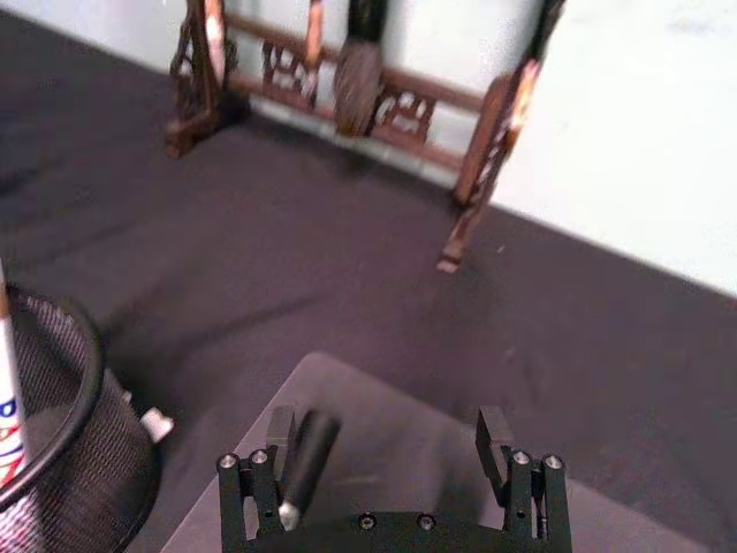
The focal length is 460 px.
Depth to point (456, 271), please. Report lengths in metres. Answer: 0.326 m, roughly.
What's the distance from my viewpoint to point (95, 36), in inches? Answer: Around 19.6 in.
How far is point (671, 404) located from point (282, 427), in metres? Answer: Roughly 0.242 m in a straight line.
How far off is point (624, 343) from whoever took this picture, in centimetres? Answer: 29.7 cm.
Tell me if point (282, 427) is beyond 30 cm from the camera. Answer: no
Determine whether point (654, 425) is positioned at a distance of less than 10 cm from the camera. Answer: no
